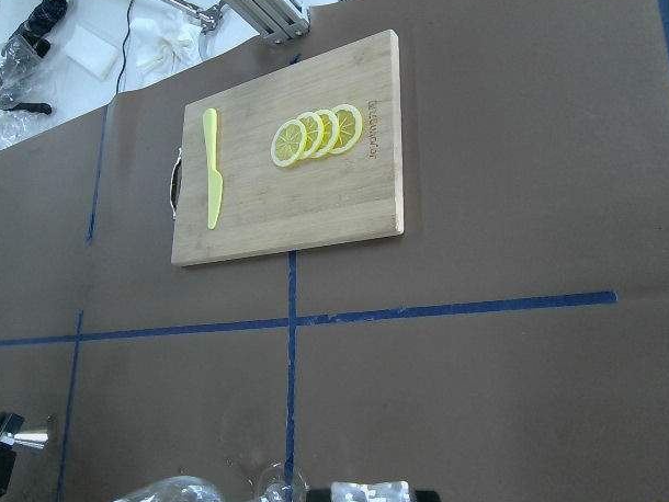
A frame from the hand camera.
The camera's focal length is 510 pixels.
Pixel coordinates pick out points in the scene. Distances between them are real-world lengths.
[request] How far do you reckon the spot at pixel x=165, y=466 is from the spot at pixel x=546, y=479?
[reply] 44.4 centimetres
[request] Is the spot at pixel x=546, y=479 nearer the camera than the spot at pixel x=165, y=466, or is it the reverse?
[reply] the spot at pixel x=546, y=479
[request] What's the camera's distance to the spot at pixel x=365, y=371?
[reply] 51.6 centimetres
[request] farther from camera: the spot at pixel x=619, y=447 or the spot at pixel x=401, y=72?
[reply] the spot at pixel x=401, y=72
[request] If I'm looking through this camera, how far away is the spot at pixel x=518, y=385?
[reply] 44.1 centimetres
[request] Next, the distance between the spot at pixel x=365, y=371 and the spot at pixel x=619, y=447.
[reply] 22.7 centimetres
